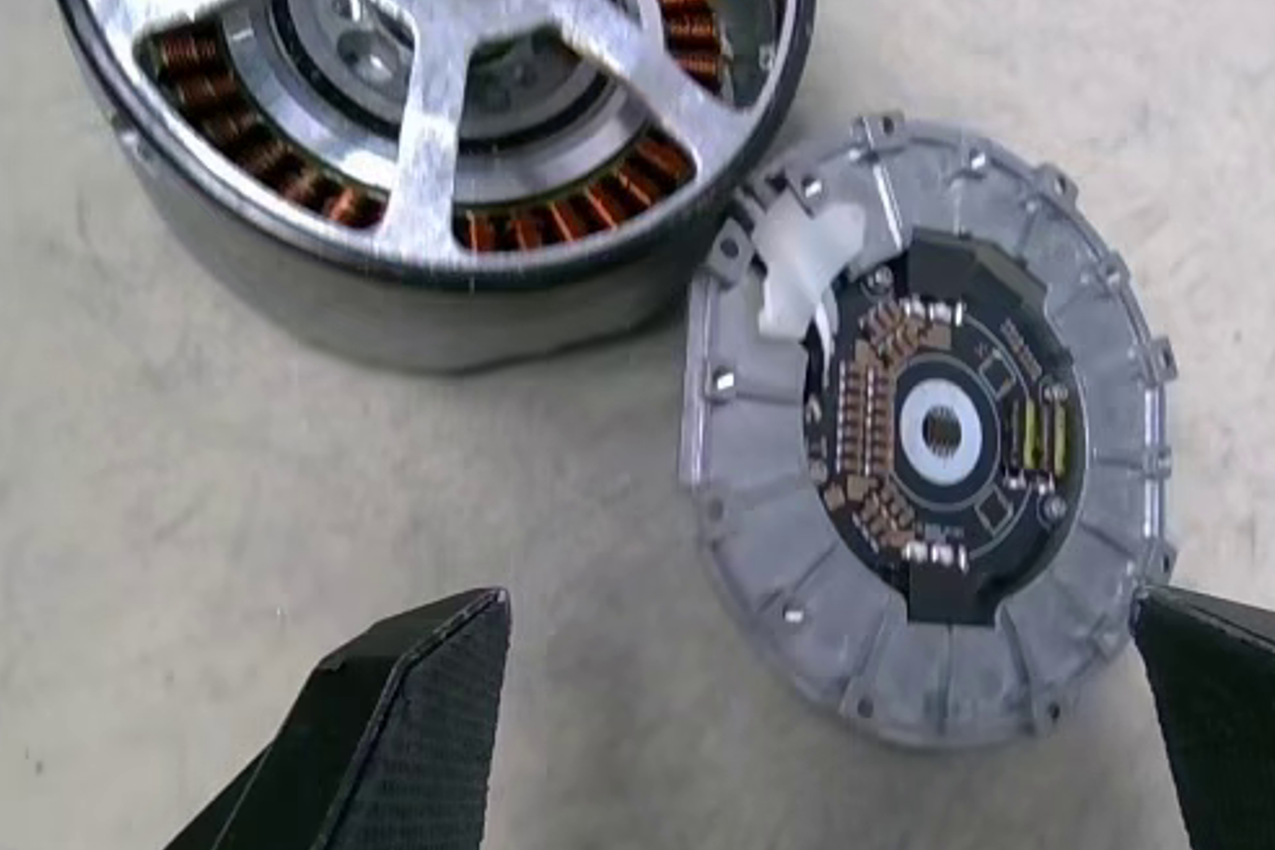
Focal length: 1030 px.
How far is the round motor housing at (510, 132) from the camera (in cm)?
11.7
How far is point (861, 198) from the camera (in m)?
0.144
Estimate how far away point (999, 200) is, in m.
0.153
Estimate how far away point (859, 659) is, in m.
0.136
